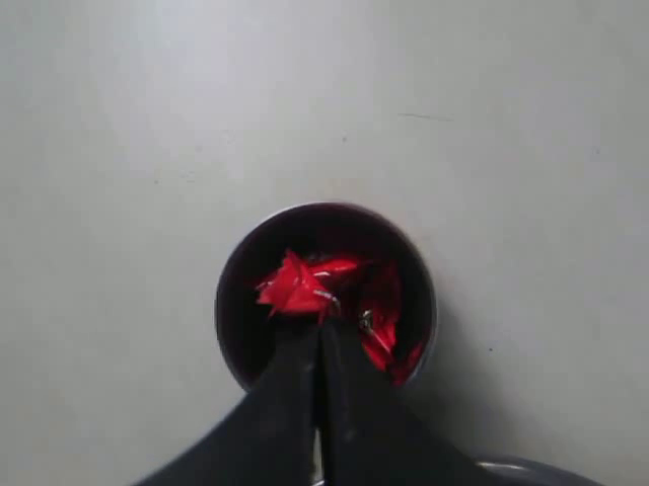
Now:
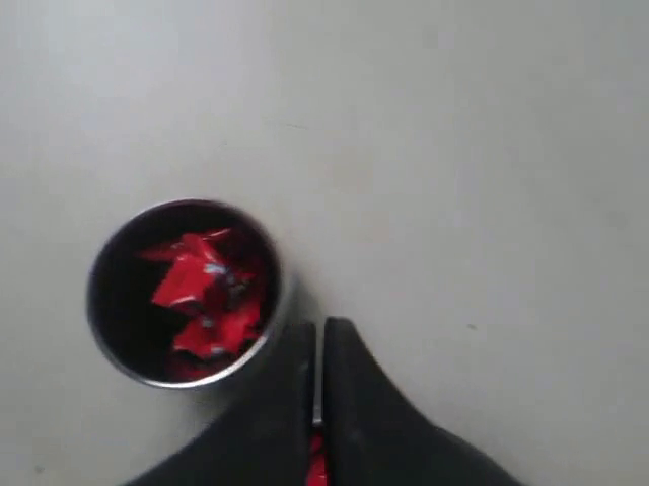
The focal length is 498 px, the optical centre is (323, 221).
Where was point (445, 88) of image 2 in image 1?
[623, 68]
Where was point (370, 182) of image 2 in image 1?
[523, 183]
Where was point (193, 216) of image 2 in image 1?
[325, 220]
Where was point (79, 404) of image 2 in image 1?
[195, 411]
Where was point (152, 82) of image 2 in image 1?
[277, 70]
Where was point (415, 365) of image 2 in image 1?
[574, 405]
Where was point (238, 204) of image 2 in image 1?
[366, 204]
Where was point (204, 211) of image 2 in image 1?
[339, 215]
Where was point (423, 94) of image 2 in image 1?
[594, 76]
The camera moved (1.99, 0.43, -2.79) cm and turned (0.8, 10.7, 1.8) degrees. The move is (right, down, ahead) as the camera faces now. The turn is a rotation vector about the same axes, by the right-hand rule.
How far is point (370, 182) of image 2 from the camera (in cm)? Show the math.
Same point in image 1: (523, 183)
Lens distortion: small
With the camera's turn undone = (523, 183) rotated by (-0.8, -10.7, -1.8) degrees = (420, 187)
Parallax in x = 420 - 370 = 50 px
Pixels from centre = 420 - 323 = 97 px
Depth = (focal length * move right - pixels from centre * move ahead) / parallax = (498 * 1.99 - 97 * (-2.79)) / 50 = (991.02 - (-270.63)) / 50 = 1261.65 / 50 = 25.2 cm
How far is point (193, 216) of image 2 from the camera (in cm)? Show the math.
Same point in image 1: (325, 220)
Lens distortion: small
With the camera's turn undone = (325, 220) rotated by (-0.8, -10.7, -1.8) degrees = (231, 228)
Parallax in x = 231 - 193 = 38 px
Pixels from centre = 231 - 323 = -92 px
Depth = (focal length * move right - pixels from centre * move ahead) / parallax = (498 * 1.99 - (-92) * (-2.79)) / 38 = (991.02 - 256.68) / 38 = 734.34 / 38 = 19.3 cm
